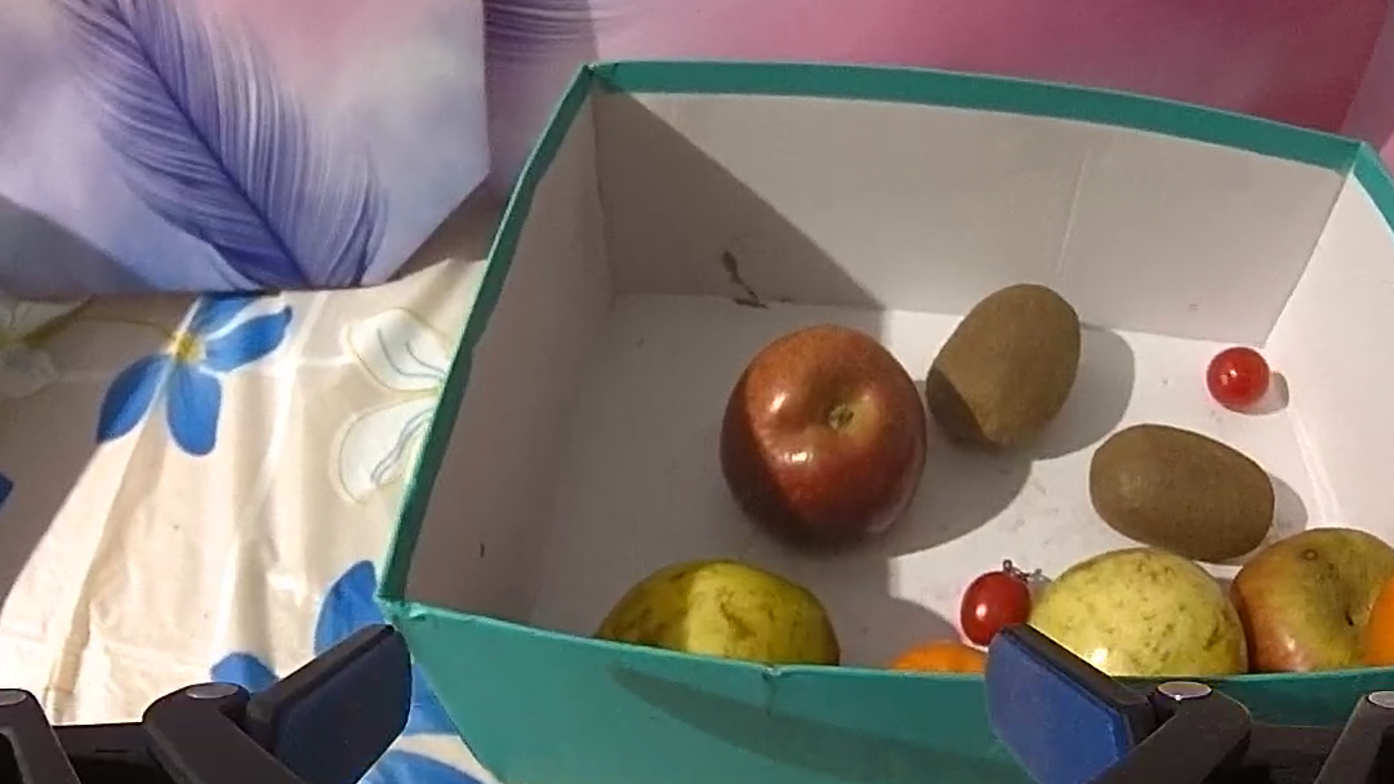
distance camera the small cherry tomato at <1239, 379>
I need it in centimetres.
32.8 centimetres
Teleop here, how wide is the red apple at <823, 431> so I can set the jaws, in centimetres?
6.2 centimetres
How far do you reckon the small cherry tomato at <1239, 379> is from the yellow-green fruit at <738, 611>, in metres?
0.229 metres
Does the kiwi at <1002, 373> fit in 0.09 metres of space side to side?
yes
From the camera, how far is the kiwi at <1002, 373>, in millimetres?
307 millimetres
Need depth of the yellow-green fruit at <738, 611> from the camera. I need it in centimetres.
23.1 centimetres
